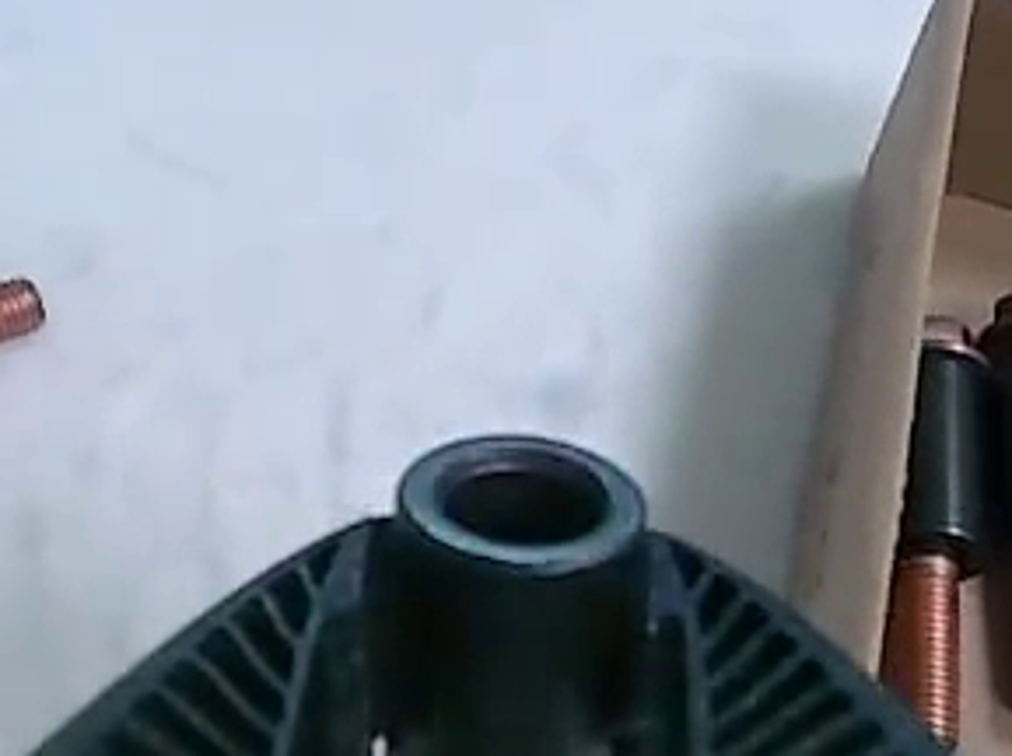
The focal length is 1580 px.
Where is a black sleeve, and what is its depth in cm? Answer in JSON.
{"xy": [516, 670], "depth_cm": 12.3}
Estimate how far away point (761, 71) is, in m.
0.330
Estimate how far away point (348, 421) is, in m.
0.269
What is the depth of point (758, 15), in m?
0.340
